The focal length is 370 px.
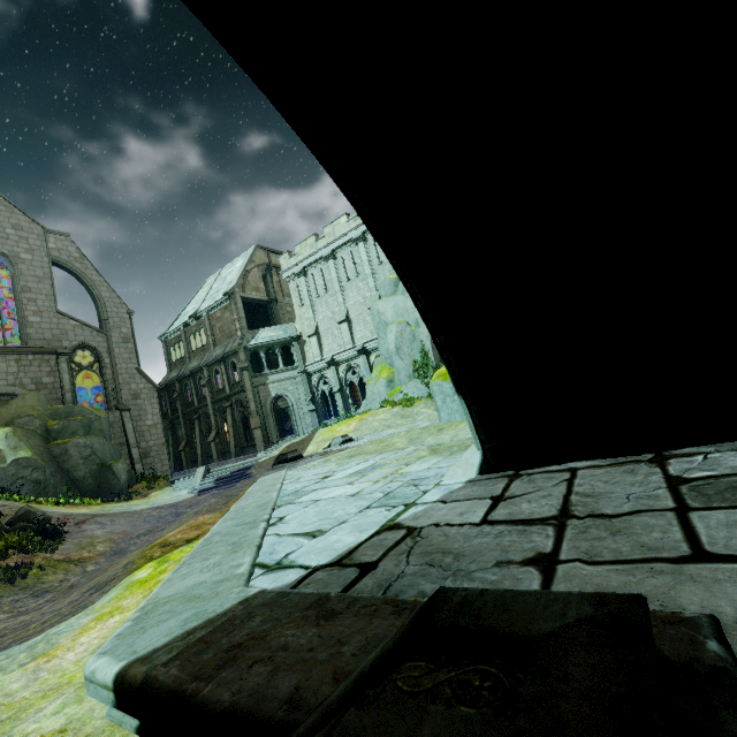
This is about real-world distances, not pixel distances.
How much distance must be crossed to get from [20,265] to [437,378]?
103 ft

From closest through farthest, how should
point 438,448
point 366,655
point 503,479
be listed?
point 366,655 → point 503,479 → point 438,448

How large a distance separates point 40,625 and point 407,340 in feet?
67.4

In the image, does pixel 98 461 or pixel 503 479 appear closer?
pixel 503 479

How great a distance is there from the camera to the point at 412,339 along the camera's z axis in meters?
24.2

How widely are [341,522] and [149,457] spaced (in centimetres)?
3082

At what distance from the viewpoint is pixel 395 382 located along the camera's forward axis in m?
25.6

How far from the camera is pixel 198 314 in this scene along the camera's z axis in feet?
120

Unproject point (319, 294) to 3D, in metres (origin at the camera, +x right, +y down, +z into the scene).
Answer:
(-4.23, -6.42, 31.88)

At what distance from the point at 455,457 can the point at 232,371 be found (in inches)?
1209

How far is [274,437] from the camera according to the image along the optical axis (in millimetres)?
31031

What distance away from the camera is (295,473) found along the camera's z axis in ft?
27.7

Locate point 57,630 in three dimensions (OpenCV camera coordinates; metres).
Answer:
(-4.98, 4.19, 5.89)

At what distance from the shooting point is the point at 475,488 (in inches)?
126

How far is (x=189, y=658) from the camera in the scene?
5.12 feet

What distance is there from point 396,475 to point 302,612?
327 cm

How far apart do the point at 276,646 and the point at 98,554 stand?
15.3 meters

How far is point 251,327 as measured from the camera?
164 feet

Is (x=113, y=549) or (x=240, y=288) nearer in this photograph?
(x=113, y=549)

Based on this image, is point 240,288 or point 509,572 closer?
point 509,572

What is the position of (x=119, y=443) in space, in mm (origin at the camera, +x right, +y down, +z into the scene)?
(-17971, 5437, 26562)

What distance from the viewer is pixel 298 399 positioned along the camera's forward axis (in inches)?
1259

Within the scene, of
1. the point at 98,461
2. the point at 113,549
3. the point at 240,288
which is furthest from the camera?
the point at 240,288
